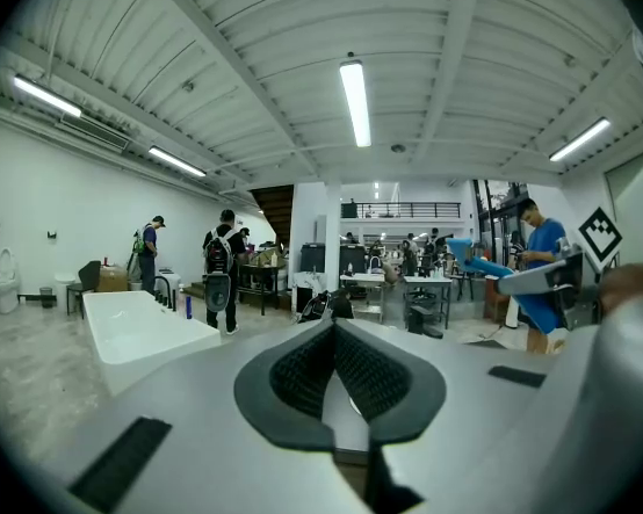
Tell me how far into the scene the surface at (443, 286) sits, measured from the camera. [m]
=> ~2.250m
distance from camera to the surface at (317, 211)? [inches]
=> ~180.9in
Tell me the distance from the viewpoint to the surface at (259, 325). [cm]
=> ~251.3cm
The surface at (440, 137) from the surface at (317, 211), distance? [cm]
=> ~333.9cm
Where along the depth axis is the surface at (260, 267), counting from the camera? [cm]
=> ~323.7cm
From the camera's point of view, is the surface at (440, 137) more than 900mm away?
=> yes
